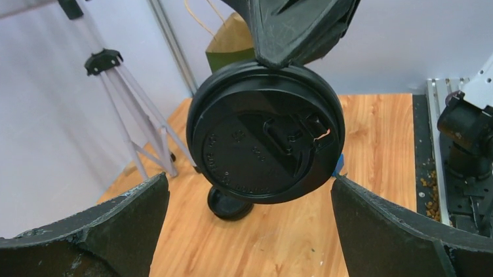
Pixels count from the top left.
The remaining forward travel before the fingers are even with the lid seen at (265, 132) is 18 millimeters.
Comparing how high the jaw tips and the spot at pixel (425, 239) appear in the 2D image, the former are higher.
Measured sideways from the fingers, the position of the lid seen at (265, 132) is 8 millimeters right.
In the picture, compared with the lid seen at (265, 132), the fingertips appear lower.
